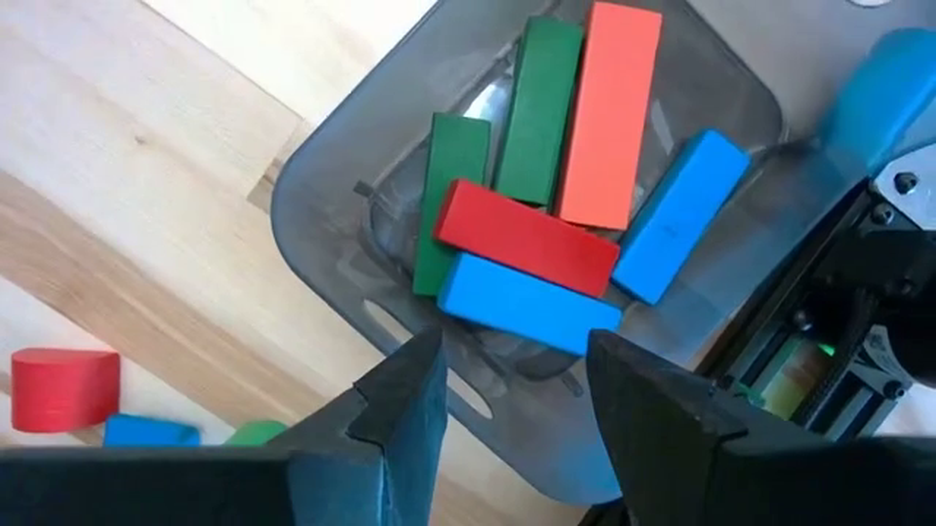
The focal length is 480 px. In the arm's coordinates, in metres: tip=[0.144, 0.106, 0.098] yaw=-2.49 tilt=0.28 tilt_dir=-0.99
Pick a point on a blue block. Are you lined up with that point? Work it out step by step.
Blue block: at (492, 294)
Where the gripper would land: (497, 297)
Error right in the picture ≈ -0.002 m
Error up in the picture ≈ 0.001 m
Picture right, in the arm's axes = (cos(yaw), sin(yaw)) = (cos(-2.49), sin(-2.49)) = (-0.795, -0.606)
Picture up, in the arm's axes = (-sin(yaw), cos(yaw)) = (0.606, -0.795)
Move = error right × picture right + error up × picture up = -0.002 × (-0.795, -0.606) + 0.001 × (0.606, -0.795) = (0.002, 0.000) m
Target = tip + move = (0.144, 0.106) + (0.002, 0.000) = (0.146, 0.106) m
Length of the move = √(0.002² + 0.000²) = 0.002 m
Lined up (within 0.02 m)? 0.002 < 0.02, so yes
